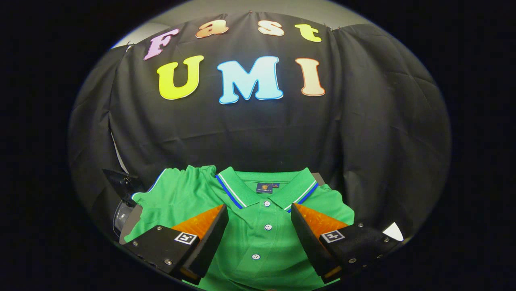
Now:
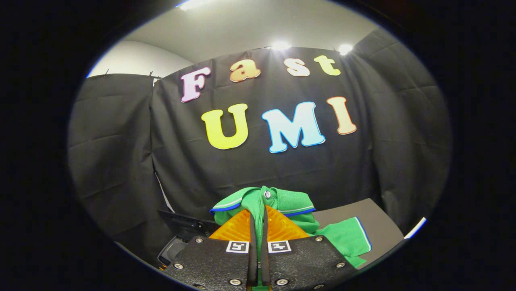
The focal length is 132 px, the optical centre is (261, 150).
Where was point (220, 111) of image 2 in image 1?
[175, 63]
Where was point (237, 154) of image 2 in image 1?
[185, 105]
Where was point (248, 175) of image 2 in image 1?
[194, 127]
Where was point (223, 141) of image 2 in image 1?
[173, 91]
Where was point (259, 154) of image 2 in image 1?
[207, 105]
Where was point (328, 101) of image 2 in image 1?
[297, 60]
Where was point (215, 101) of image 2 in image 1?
[174, 55]
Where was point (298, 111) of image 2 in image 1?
[258, 64]
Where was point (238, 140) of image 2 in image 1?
[188, 90]
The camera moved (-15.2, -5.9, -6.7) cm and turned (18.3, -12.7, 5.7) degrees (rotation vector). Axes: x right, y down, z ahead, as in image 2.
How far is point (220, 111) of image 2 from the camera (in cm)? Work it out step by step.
Match in image 1: (175, 63)
Lens distortion: too large to triangulate
Depth: about 83.7 cm
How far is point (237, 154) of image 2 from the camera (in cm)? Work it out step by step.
Match in image 1: (185, 105)
Lens distortion: too large to triangulate
Depth: about 83.6 cm
